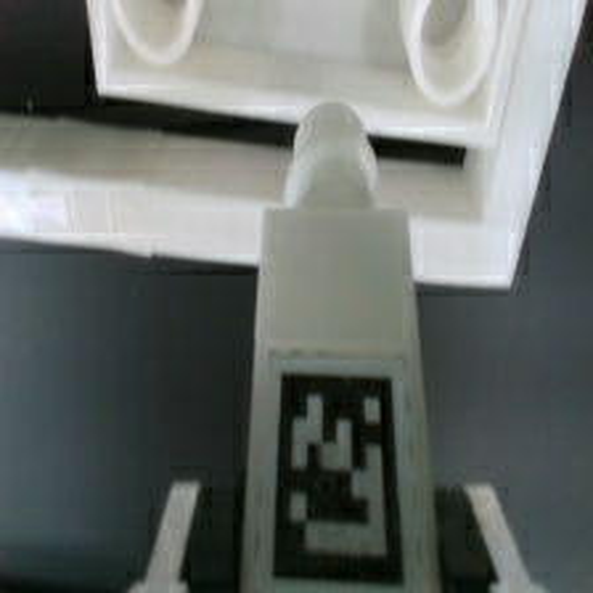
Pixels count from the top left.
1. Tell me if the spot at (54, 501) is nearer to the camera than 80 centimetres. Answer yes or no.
yes
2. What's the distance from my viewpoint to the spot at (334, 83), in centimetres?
18.0 centimetres
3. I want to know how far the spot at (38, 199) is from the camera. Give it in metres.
0.190 metres
